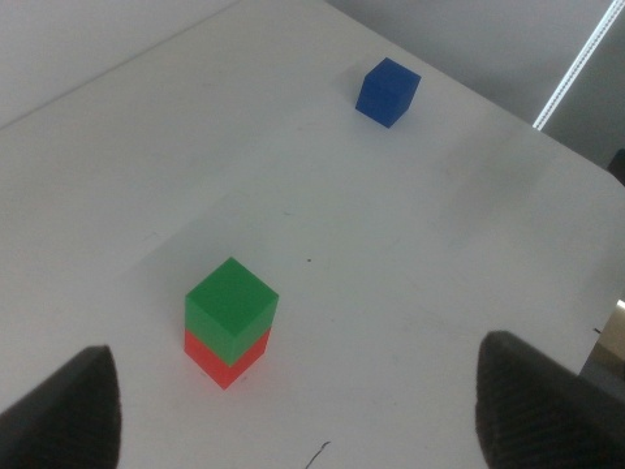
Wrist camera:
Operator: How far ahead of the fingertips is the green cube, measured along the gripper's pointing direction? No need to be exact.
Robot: 272 mm
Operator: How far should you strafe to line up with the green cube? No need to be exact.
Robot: Left by 39 mm
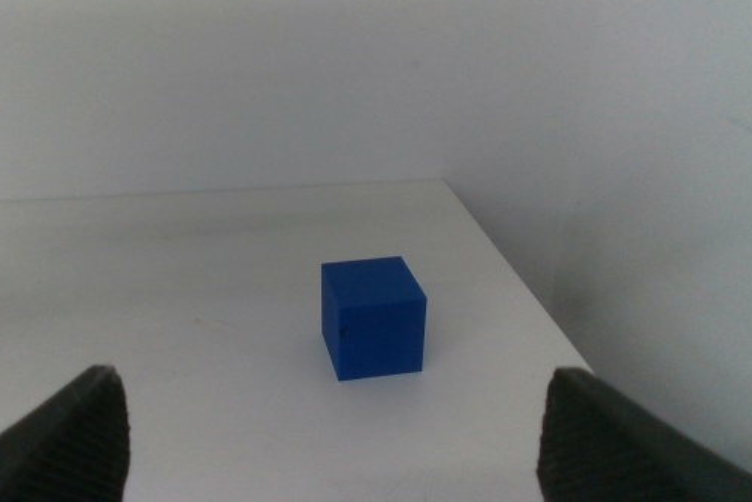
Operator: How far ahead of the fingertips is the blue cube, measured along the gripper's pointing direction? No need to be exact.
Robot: 246 mm
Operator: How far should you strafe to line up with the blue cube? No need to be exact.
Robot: Right by 32 mm
